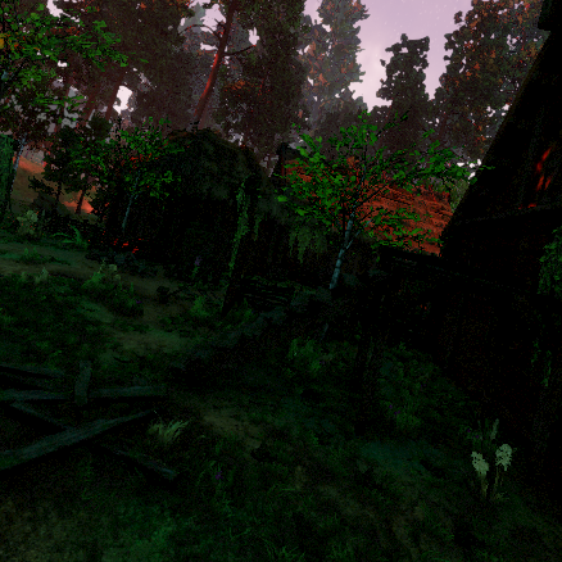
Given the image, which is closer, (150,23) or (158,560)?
(158,560)

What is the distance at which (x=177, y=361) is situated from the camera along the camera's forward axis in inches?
227

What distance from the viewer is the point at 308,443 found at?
4.80m

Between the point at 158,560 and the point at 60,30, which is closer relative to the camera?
the point at 158,560

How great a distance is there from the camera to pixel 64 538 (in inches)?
121

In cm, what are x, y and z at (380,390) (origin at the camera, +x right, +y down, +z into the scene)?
(166, 178, 713)

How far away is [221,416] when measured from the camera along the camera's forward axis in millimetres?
4979

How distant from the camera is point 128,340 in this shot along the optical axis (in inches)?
262

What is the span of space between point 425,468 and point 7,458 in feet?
13.7

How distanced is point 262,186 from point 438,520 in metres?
17.8

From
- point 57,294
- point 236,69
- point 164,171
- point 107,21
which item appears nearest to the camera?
point 57,294

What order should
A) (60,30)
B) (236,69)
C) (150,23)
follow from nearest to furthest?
1. (60,30)
2. (150,23)
3. (236,69)

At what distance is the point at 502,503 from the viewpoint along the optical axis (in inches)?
187

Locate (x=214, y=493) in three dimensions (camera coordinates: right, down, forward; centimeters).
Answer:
(-55, 175, 370)

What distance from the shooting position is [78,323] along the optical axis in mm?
6697

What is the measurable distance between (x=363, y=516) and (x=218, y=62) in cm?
5994

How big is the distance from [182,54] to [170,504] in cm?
6835

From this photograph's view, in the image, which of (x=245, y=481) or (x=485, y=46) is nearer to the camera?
(x=245, y=481)

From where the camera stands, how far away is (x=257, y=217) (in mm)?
20269

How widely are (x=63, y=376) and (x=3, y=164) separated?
16705 millimetres

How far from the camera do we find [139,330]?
7247 mm

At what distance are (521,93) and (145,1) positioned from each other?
62514mm

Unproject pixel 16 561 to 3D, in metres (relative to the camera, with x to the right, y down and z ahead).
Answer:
(-1.66, 1.73, 2.82)
